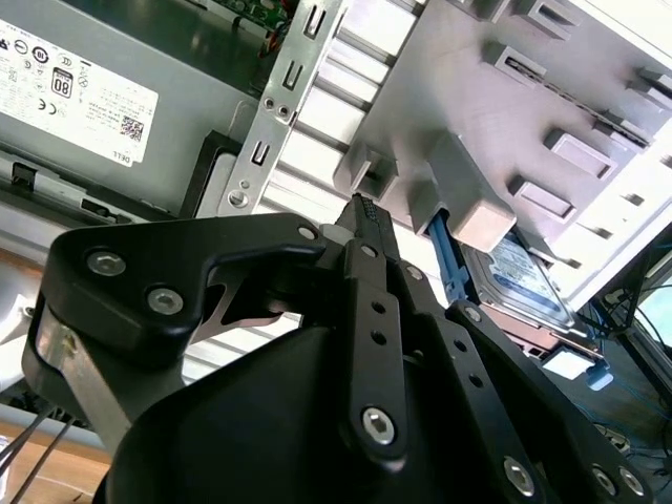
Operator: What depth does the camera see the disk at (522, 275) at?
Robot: 12.2 inches.
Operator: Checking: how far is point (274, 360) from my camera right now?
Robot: 3.0 inches.
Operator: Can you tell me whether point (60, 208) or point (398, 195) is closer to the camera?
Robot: Point (60, 208).
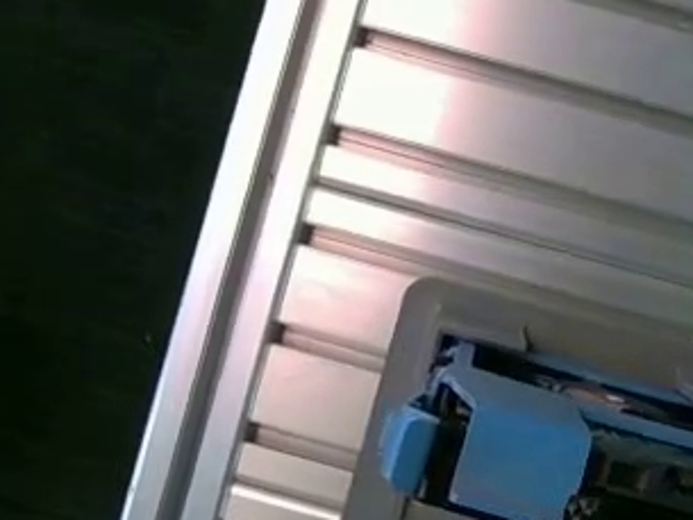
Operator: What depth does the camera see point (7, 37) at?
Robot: 48.7 inches.
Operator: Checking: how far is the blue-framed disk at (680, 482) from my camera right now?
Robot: 7.3 inches.
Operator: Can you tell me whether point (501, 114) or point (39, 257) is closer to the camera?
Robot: Point (501, 114).
